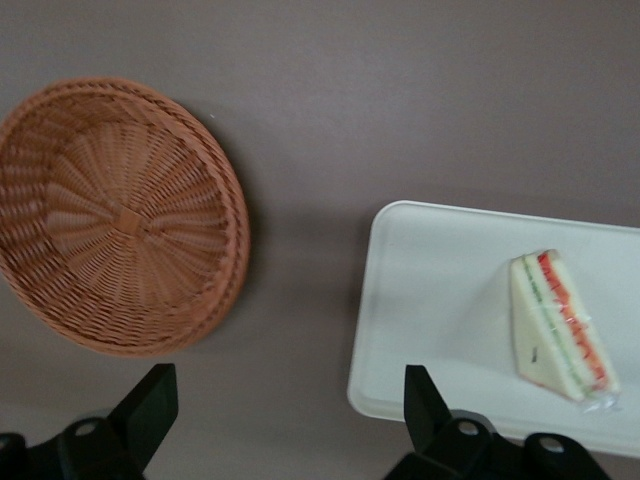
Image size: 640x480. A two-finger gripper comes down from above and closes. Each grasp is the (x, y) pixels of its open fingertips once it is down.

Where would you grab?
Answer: [[538, 394], [619, 340]]

